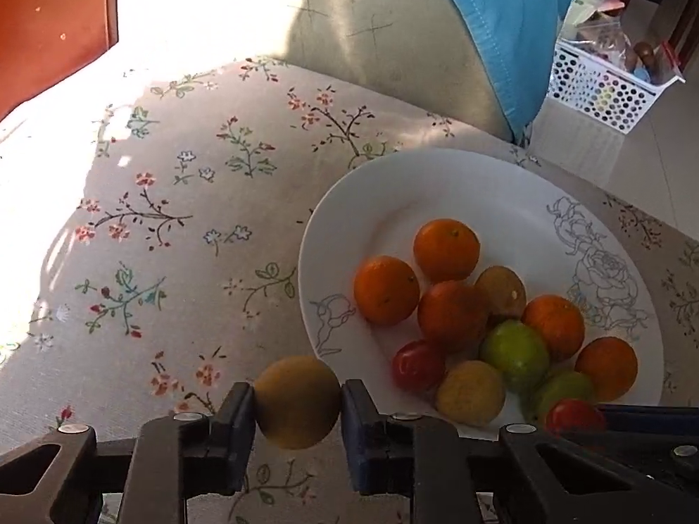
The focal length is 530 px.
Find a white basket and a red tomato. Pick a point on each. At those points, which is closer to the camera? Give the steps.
White basket: pixel (588, 84), depth ~ 103.7 cm
Red tomato: pixel (420, 364), depth ~ 20.4 cm
Depths: 20.4 < 103.7
Answer: red tomato
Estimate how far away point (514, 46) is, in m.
0.288
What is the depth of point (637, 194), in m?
0.953
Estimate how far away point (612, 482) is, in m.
0.072
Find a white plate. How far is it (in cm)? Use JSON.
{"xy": [530, 227], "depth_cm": 28.6}
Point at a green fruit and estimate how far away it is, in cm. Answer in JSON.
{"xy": [514, 348], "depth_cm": 20.7}
